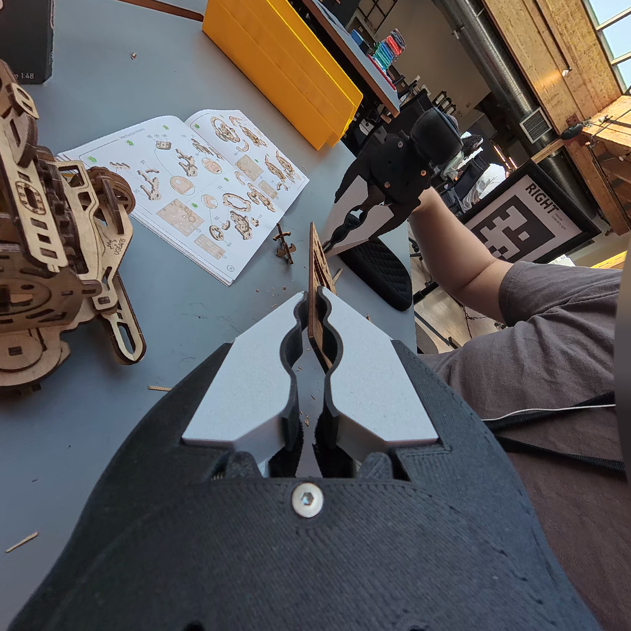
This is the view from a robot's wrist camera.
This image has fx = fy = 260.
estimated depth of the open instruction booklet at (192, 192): 238 mm
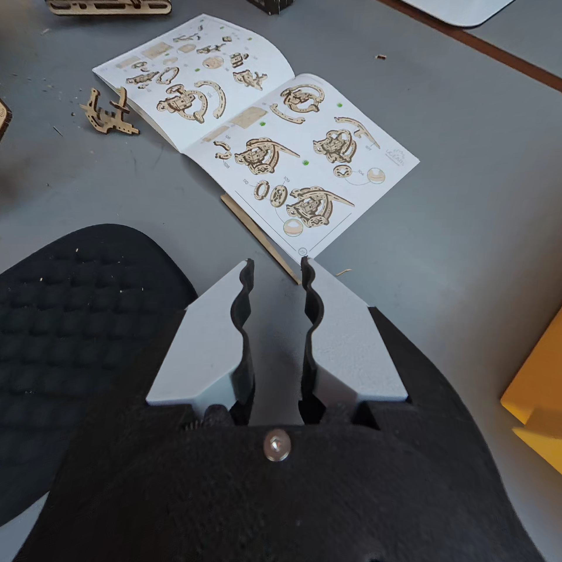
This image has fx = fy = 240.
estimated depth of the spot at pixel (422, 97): 225 mm
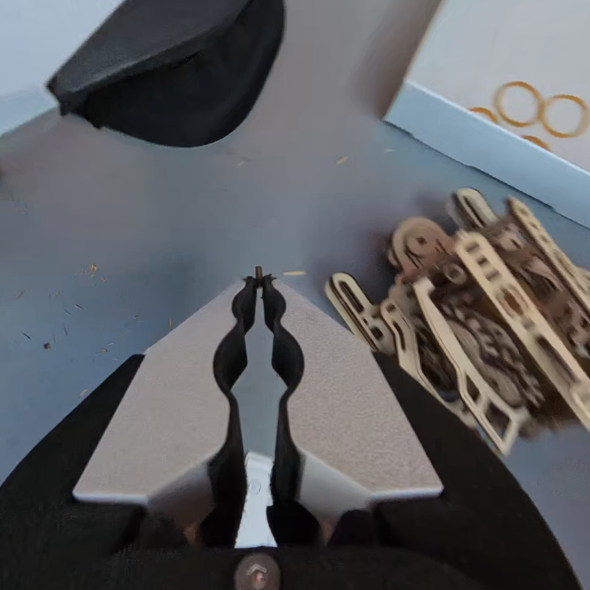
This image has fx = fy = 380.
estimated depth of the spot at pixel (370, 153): 229 mm
